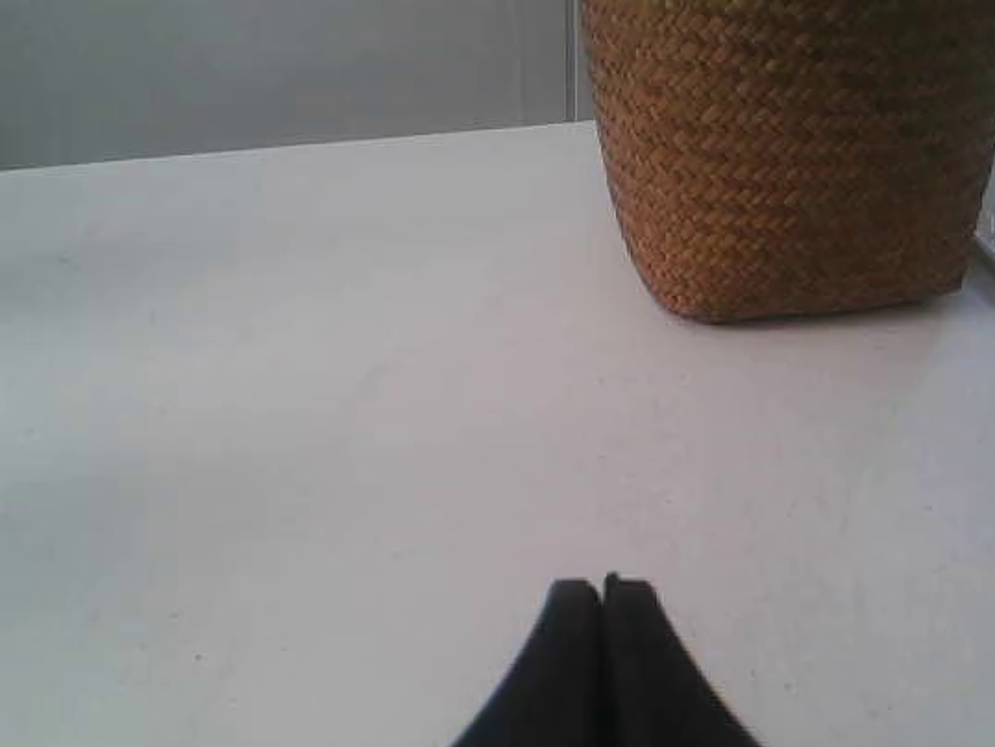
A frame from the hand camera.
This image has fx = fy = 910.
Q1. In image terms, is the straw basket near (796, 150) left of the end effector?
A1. No

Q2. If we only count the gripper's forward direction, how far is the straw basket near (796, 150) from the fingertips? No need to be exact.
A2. Close to 31 cm.

